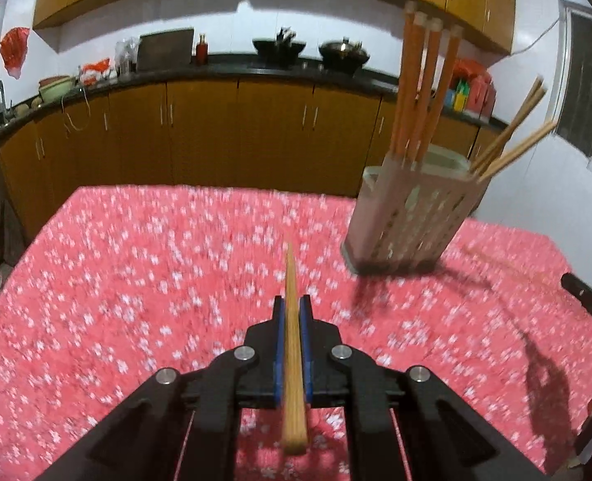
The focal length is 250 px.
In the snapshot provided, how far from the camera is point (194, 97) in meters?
1.028

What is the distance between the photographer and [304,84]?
1.062m

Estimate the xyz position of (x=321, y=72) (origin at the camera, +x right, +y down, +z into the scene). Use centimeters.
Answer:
(14.1, -89.1, 112.8)

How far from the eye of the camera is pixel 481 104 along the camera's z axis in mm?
1282

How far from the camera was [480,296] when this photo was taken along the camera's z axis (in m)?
0.271

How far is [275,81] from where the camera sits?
3.402 ft

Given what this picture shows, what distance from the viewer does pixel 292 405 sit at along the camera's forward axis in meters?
0.065

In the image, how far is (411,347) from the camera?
0.211m

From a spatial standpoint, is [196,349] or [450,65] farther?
[196,349]

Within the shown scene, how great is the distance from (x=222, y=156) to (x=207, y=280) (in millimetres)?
1175

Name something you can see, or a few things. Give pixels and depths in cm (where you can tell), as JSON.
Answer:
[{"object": "red floral tablecloth", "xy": [128, 286], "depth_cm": 21.6}, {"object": "wooden chopstick", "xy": [292, 278]}, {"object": "beige perforated utensil holder", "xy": [406, 216], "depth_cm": 22.6}]

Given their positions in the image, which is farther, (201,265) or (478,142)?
(478,142)

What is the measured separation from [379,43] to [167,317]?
78.17 inches

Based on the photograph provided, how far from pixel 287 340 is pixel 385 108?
54.77 inches

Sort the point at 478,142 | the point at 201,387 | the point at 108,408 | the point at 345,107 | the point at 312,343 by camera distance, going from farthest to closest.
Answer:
the point at 478,142, the point at 345,107, the point at 108,408, the point at 312,343, the point at 201,387

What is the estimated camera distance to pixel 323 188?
147.3cm

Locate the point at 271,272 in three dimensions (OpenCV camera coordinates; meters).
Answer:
(-0.025, 0.034, 0.262)

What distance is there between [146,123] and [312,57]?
1.138 metres
